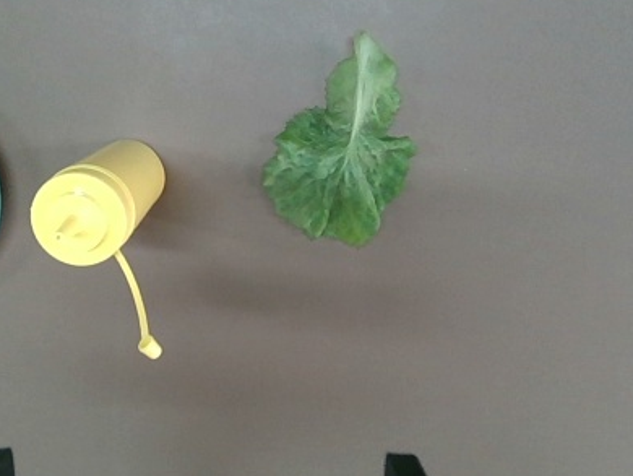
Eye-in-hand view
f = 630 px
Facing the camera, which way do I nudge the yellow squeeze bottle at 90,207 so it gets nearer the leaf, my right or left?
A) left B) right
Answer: A)
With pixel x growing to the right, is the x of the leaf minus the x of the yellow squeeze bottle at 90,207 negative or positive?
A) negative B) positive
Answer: B)
